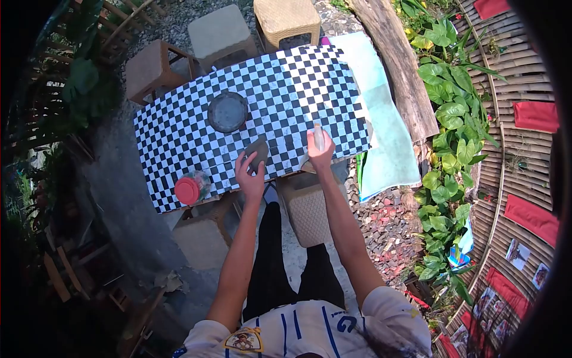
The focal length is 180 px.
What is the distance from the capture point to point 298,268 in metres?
1.371

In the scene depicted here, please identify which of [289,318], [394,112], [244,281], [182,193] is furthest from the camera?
[394,112]

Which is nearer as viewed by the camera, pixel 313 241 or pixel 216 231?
pixel 216 231

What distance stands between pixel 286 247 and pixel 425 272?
1384mm

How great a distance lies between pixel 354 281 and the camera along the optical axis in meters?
0.335

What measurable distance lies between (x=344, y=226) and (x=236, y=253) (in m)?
0.282

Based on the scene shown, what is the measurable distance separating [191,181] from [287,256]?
103.0 centimetres

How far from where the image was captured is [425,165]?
1075mm

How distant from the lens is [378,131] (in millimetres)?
1128

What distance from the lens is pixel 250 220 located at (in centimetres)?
48.3

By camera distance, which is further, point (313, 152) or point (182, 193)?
point (182, 193)

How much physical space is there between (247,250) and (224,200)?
2.047 feet

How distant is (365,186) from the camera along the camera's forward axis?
1.214m

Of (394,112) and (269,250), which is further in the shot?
(394,112)

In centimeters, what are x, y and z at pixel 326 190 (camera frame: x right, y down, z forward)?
(11.8, 4.9, 50.6)

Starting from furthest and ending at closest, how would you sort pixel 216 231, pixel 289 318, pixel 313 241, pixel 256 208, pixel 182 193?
pixel 313 241 → pixel 216 231 → pixel 182 193 → pixel 256 208 → pixel 289 318

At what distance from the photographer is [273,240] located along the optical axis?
2.996 feet

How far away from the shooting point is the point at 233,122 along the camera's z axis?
662 mm

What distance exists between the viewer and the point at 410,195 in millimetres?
1214

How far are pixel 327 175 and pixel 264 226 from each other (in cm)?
59.5

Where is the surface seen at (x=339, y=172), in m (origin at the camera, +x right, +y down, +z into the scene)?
(0.397, -0.007, 1.300)

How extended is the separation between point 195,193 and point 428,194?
1458 millimetres

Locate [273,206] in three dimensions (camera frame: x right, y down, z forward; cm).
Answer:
(-7.6, 21.5, 119.1)
